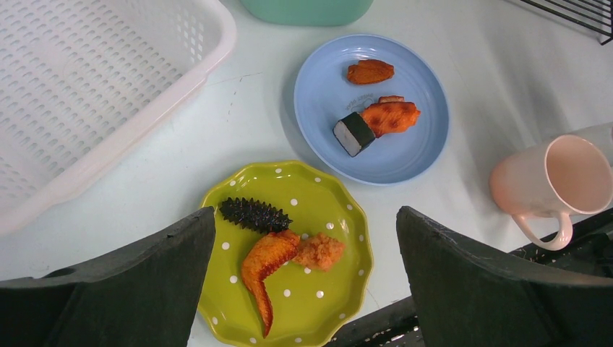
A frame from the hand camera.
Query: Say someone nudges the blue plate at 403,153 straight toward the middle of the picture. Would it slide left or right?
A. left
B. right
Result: A
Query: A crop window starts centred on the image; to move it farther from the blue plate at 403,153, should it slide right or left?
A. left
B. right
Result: A
